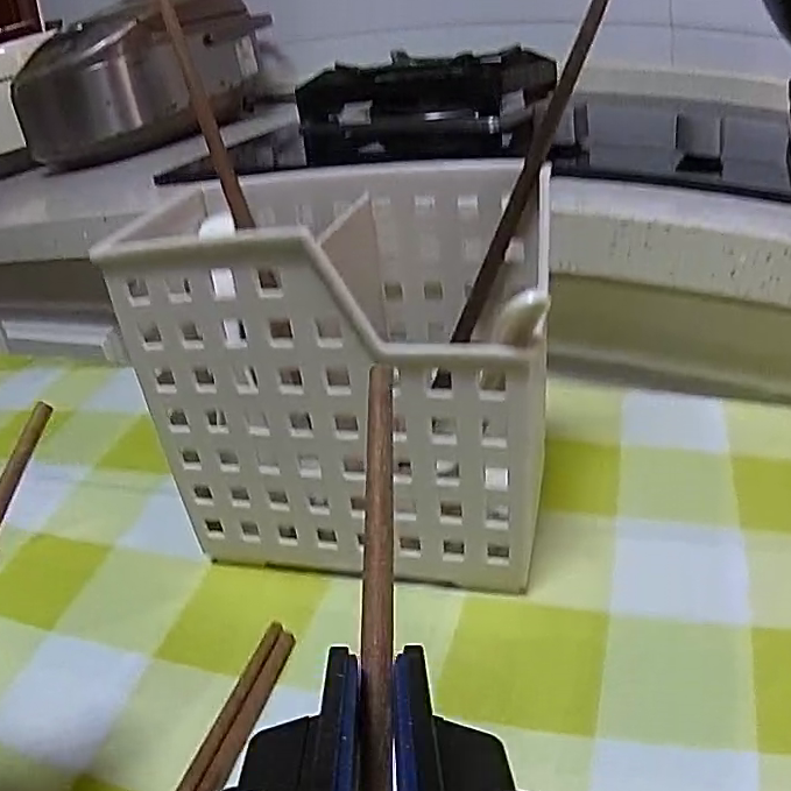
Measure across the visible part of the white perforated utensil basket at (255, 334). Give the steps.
Physical size: about 16.3 cm
Edge pixels: (311, 171), (333, 571)
Apparent size = sqrt((333 - 311)^2 + (571 - 171)^2) = 401 px
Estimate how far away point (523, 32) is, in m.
0.798
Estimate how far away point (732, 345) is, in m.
0.371
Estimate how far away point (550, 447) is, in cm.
35.1
